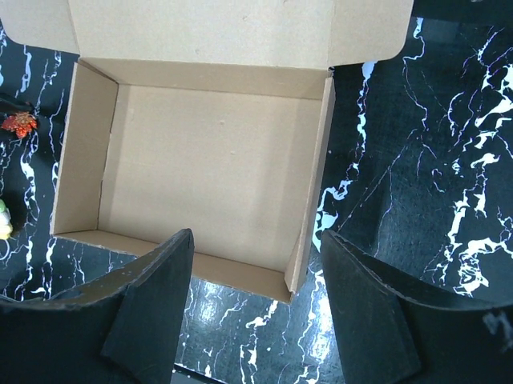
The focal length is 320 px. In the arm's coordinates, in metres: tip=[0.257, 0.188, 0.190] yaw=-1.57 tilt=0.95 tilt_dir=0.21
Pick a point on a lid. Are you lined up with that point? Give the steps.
Lid: pixel (291, 34)
Spot straight below the gripper: (306, 222)
Gap right in the picture ≈ 0.000 m
Gap up in the picture ≈ 0.152 m
Picture right, in the arm's axes = (cos(yaw), sin(yaw)) = (cos(-1.57), sin(-1.57)) = (0.001, -1.000)
Picture up, in the arm's axes = (-sin(yaw), cos(yaw)) = (1.000, 0.001)
Move = gap right × picture right + gap up × picture up = 0.000 × (0.001, -1.000) + 0.152 × (1.000, 0.001) = (0.152, 0.000) m
Target = tip + move = (0.257, 0.188) + (0.152, 0.000) = (0.409, 0.188) m
Length of the move = √(0.152² + 0.000²) = 0.152 m
Lined up (within 0.02 m)? 0.152 ≥ 0.02, so no
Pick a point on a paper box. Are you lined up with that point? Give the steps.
Paper box: pixel (202, 102)
Spot straight below the gripper: (306, 222)
Gap right in the picture ≈ -0.111 m
Gap up in the picture ≈ 0.131 m
Picture right, in the arm's axes = (cos(yaw), sin(yaw)) = (cos(-1.57), sin(-1.57)) = (0.001, -1.000)
Picture up, in the arm's axes = (-sin(yaw), cos(yaw)) = (1.000, 0.001)
Move = gap right × picture right + gap up × picture up = -0.111 × (0.001, -1.000) + 0.131 × (1.000, 0.001) = (0.131, 0.111) m
Target = tip + move = (0.257, 0.188) + (0.131, 0.111) = (0.388, 0.299) m
Length of the move = √(0.131² + 0.111²) = 0.172 m
Lined up (within 0.02 m)? 0.172 ≥ 0.02, so no
